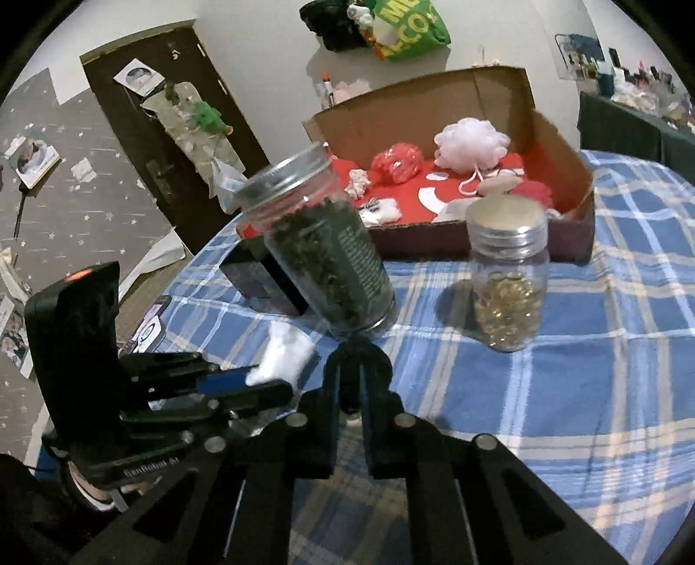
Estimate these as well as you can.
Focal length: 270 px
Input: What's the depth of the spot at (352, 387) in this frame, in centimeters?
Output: 12.4
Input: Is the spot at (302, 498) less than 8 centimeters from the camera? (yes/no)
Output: no
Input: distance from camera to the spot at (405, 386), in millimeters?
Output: 150
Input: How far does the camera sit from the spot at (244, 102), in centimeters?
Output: 123.9
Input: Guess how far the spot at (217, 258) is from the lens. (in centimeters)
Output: 46.1
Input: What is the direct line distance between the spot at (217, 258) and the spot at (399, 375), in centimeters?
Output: 43.4
